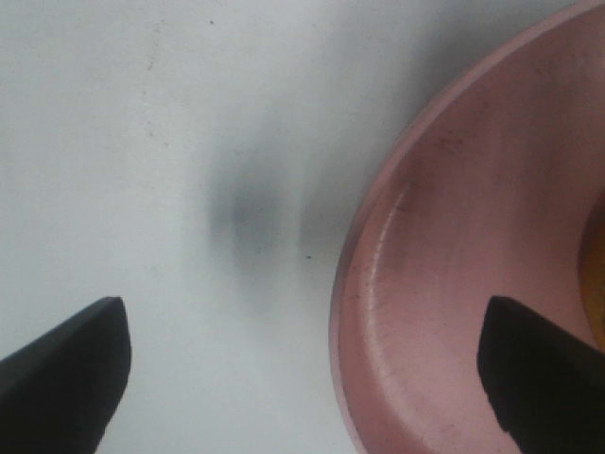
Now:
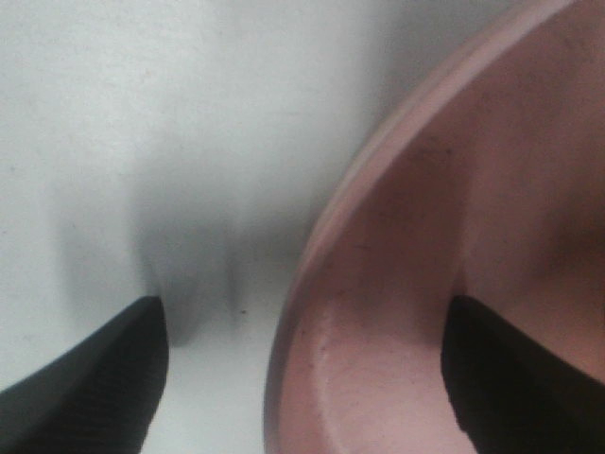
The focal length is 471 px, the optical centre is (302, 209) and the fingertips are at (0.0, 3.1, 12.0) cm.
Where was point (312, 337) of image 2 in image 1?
[363, 270]
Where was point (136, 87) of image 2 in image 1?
[253, 92]
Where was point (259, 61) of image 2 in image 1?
[336, 79]
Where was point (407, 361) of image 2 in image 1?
[427, 301]
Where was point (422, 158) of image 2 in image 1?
[441, 145]
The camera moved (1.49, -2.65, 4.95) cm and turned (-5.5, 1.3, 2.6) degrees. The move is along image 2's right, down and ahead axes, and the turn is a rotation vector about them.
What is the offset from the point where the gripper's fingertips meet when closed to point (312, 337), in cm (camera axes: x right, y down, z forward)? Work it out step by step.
Same point in image 1: (363, 270)
Lens distortion: small
With the camera's turn undone = (363, 270) rotated by (5.5, -1.3, -2.6) degrees = (353, 222)
Disparity in y = 222 − 337 = -115 px
Pixels from centre = 222 − 209 = 13 px
Depth = (focal length × move down − pixels from centre × move ahead) ÷ disparity = (471 × (-2.65) − 13 × 4.95) ÷ (-115) = (-1248.15 − 64.35) ÷ (-115) = -1312.5 ÷ (-115) = 11.4 cm
Right of the camera = (x − centre x) × depth ÷ focal length = (312 − 302) × 11.4 ÷ 471 = 0.2 cm
Down from the camera = (y − centre y) × depth ÷ focal length = (337 − 209) × 11.4 ÷ 471 = 3.1 cm
Offset = (right, down, depth) − fingertips = (0.2, 3.1, 11.4) − (0.0, 3.1, 12.0) = (0.2, 0.0, -0.6) cm
If I closed now, would that point be between the fingertips? yes
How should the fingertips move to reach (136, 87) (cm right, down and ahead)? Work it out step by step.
Same point in image 1: (253, 92)
Lens distortion: small
With the camera's turn undone = (253, 92) rotated by (5.5, -1.3, -2.6) degrees = (234, 45)
Disparity in x = 234 − 136 = 98 px
Pixels from centre = 234 − 302 = -68 px
Depth = (focal length × move right − pixels from centre × move ahead) ÷ disparity = (471 × 1.49 − (-68) × 4.95) ÷ 98 = (701.79 − (-336.6)) ÷ 98 = 1038.39 ÷ 98 = 10.6 cm
Right of the camera = (x − centre x) × depth ÷ focal length = (136 − 302) × 10.6 ÷ 471 = -3.7 cm
Down from the camera = (y − centre y) × depth ÷ focal length = (87 − 209) × 10.6 ÷ 471 = -2.7 cm
Offset = (right, down, depth) − fingertips = (-3.7, -2.7, 10.6) − (0.0, 3.1, 12.0) = (-3.7, -5.8, -1.4) cm
If I closed now, would that point be between the fingertips? no
